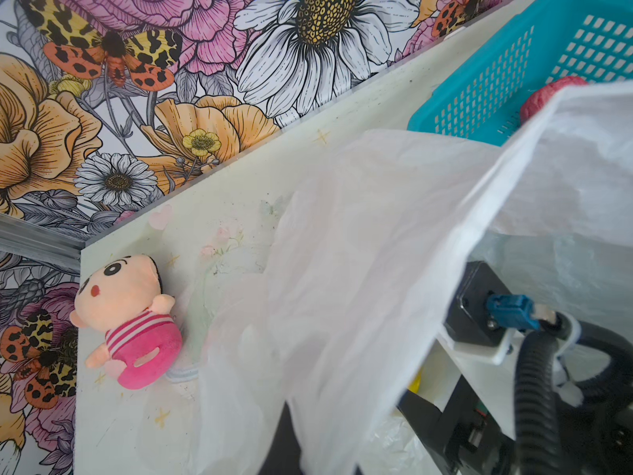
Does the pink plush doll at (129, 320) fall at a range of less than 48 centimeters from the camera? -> Yep
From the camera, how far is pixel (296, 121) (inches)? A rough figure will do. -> Approx. 20 inches
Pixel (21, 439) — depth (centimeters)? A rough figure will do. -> Approx. 38 centimeters
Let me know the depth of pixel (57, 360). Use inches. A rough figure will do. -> Approx. 18 inches
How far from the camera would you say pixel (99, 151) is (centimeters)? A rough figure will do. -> Approx. 42 centimeters
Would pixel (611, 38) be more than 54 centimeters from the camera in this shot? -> Nope
